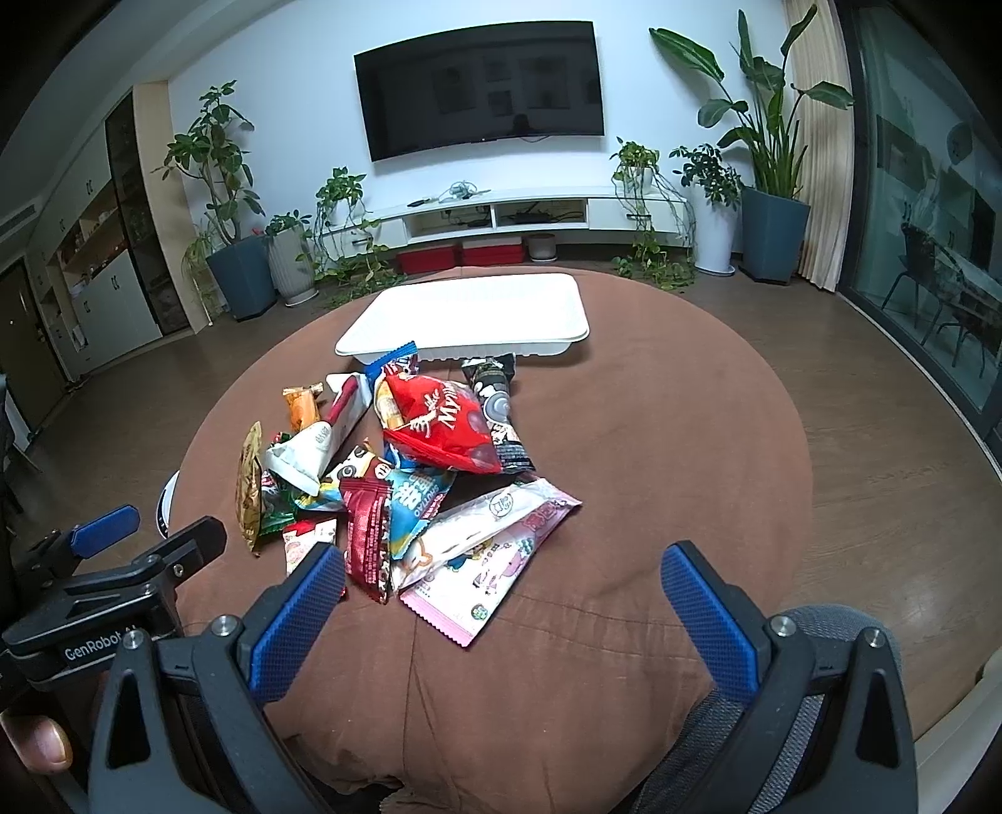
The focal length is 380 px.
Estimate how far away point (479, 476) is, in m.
0.277
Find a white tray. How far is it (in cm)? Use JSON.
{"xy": [523, 315], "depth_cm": 47.5}
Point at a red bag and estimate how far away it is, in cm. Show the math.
Location: (446, 431)
Opposite edges: (436, 466), (450, 381)
Span in pixels = √((450 - 436)² + (466 - 381)²) = 86 px
Physical span ≈ 5.9 cm
Depth = focal length · physical span / span in pixels = 380 · 5.9 / 86 = 26.1 cm
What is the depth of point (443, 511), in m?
0.256
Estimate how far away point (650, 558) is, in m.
0.214
